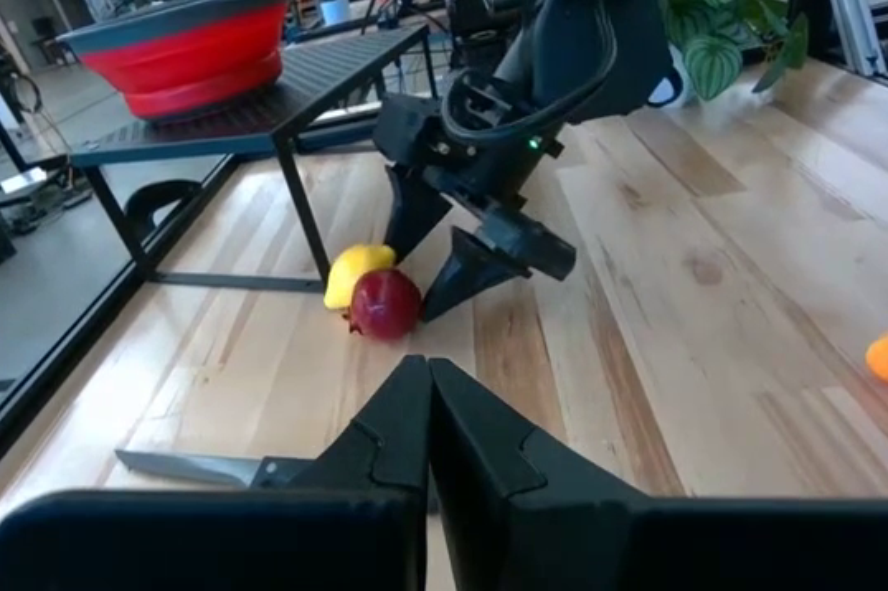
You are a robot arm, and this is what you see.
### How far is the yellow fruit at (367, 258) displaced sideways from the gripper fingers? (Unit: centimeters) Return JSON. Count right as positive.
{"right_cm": -2.1}

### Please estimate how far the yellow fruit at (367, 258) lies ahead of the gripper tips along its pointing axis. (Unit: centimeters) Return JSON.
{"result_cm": 29.1}

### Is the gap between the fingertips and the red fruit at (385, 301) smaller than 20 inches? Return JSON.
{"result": true}

